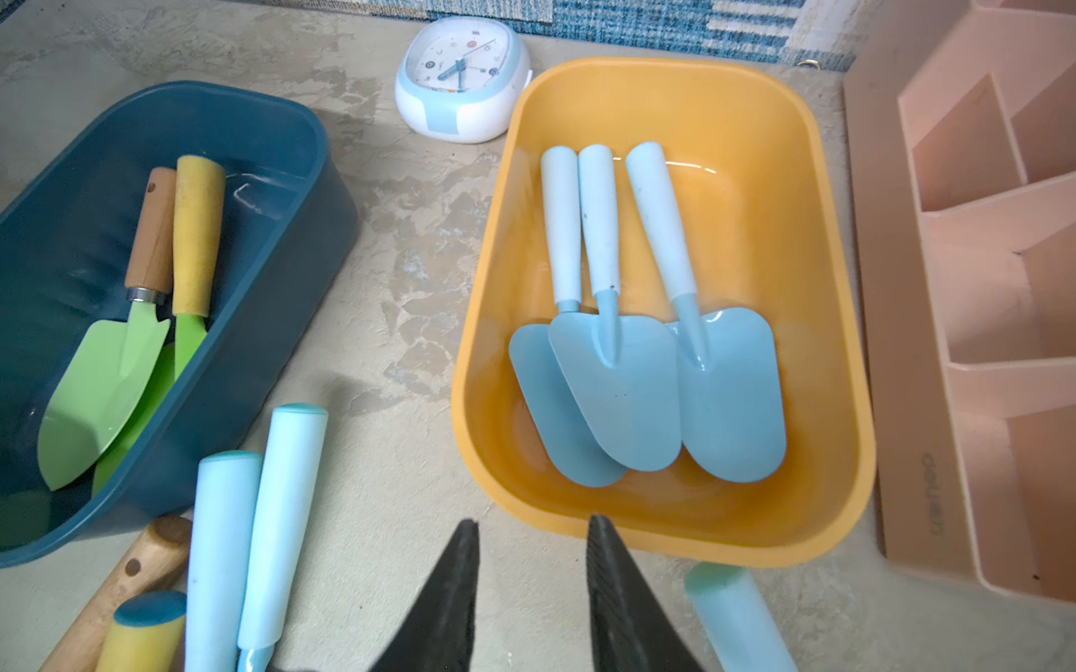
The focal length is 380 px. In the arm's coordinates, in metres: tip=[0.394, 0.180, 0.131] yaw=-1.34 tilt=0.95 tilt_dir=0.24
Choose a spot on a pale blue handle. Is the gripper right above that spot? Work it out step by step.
Pale blue handle: pixel (558, 159)
Going straight down, the gripper lands at: (537, 548)
Error right in the picture ≈ 0.014 m
Error up in the picture ≈ 0.212 m
Picture right, in the arm's axes = (cos(yaw), sin(yaw)) = (cos(-1.34), sin(-1.34)) = (0.229, -0.973)
Picture up, in the arm's axes = (-sin(yaw), cos(yaw)) = (0.973, 0.229)
Move = error right · picture right + error up · picture up = 0.014 · (0.229, -0.973) + 0.212 · (0.973, 0.229) = (0.209, 0.035) m
Goal = tip + move = (0.394, 0.180) + (0.209, 0.035) = (0.603, 0.215) m
Distance to move = √(0.209² + 0.035²) = 0.212 m
Lined up (within 0.02 m)? 0.212 ≥ 0.02, so no
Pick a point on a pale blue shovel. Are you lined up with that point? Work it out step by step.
Pale blue shovel: pixel (730, 376)
Going straight down, the gripper lands at: (537, 548)
Error right in the picture ≈ 0.102 m
Error up in the picture ≈ 0.076 m
Picture right, in the arm's axes = (cos(yaw), sin(yaw)) = (cos(-1.34), sin(-1.34)) = (0.229, -0.973)
Picture up, in the arm's axes = (-sin(yaw), cos(yaw)) = (0.973, 0.229)
Move = error right · picture right + error up · picture up = 0.102 · (0.229, -0.973) + 0.076 · (0.973, 0.229) = (0.097, -0.082) m
Goal = tip + move = (0.394, 0.180) + (0.097, -0.082) = (0.491, 0.098) m
Distance to move = √(0.097² + (-0.082)²) = 0.127 m
Lined up (within 0.02 m)? 0.127 ≥ 0.02, so no
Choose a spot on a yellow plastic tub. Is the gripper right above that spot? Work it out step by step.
Yellow plastic tub: pixel (734, 127)
Going straight down, the gripper lands at: (537, 548)
Error right in the picture ≈ 0.128 m
Error up in the picture ≈ 0.226 m
Picture right, in the arm's axes = (cos(yaw), sin(yaw)) = (cos(-1.34), sin(-1.34)) = (0.229, -0.973)
Picture up, in the arm's axes = (-sin(yaw), cos(yaw)) = (0.973, 0.229)
Move = error right · picture right + error up · picture up = 0.128 · (0.229, -0.973) + 0.226 · (0.973, 0.229) = (0.249, -0.073) m
Goal = tip + move = (0.394, 0.180) + (0.249, -0.073) = (0.643, 0.107) m
Distance to move = √(0.249² + (-0.073)²) = 0.259 m
Lined up (within 0.02 m)? 0.259 ≥ 0.02, so no
